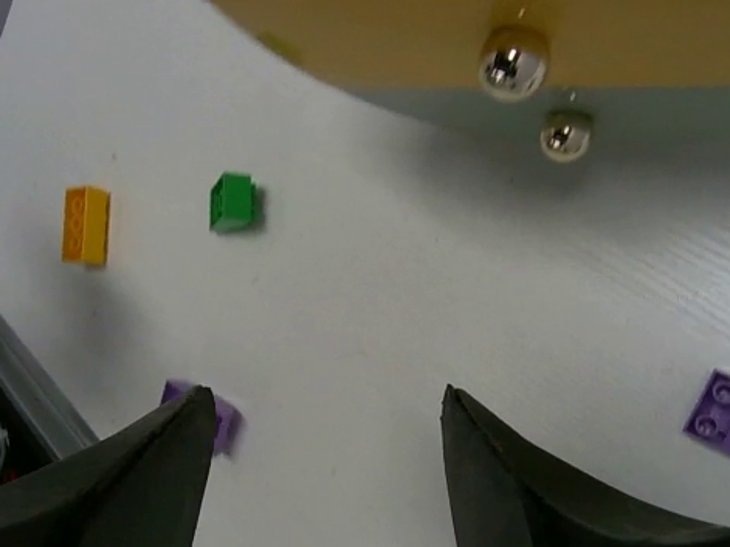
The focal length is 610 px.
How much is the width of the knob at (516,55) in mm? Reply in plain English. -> Looks like 21 mm.
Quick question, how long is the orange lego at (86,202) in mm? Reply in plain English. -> It's about 63 mm long.
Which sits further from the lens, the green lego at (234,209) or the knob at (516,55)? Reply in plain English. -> That would be the green lego.
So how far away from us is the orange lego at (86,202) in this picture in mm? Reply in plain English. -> I'd say 506 mm.
